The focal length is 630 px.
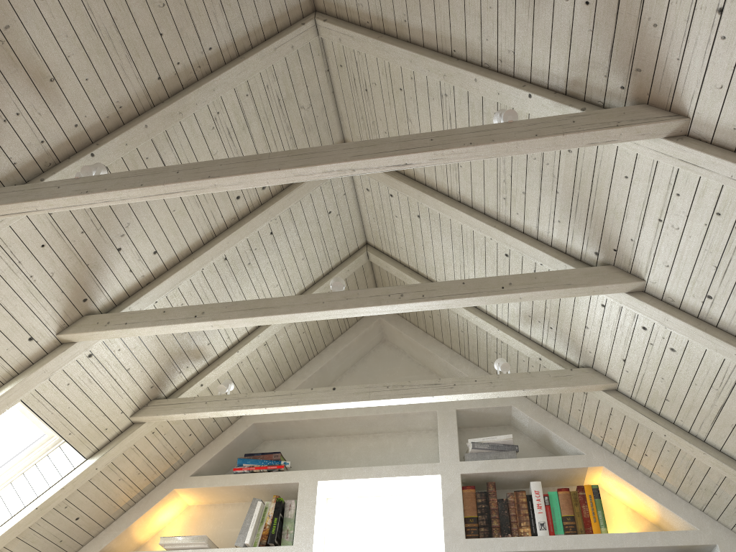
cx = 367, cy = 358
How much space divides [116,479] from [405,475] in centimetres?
138

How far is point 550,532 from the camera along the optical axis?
2814 mm

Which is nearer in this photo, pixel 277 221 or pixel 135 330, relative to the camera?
pixel 135 330

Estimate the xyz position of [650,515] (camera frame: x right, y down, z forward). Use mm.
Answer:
(1296, 722, 2896)

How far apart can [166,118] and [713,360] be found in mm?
2016

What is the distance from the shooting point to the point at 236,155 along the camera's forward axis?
2.50m

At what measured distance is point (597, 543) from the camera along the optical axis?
272cm

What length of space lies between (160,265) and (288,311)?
2.12ft

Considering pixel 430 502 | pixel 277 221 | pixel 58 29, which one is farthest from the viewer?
pixel 430 502

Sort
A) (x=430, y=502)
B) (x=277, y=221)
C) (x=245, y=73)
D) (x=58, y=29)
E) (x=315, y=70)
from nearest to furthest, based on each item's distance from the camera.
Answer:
1. (x=58, y=29)
2. (x=245, y=73)
3. (x=315, y=70)
4. (x=277, y=221)
5. (x=430, y=502)

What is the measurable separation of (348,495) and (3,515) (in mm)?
1552

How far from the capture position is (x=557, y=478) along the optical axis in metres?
3.02

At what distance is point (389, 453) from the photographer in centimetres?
336

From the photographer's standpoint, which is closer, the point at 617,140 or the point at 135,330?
the point at 617,140

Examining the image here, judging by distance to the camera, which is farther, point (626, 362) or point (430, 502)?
point (430, 502)

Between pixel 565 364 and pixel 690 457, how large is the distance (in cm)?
60

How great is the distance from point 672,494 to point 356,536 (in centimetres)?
152

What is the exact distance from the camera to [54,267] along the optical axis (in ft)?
7.30

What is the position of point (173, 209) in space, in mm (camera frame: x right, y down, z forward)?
(-747, -571, 2429)

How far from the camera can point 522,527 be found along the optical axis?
112 inches

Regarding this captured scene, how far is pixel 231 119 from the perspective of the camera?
7.85 feet

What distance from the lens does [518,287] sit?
2146 mm

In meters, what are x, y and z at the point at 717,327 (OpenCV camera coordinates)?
(1.10, -0.10, 1.98)
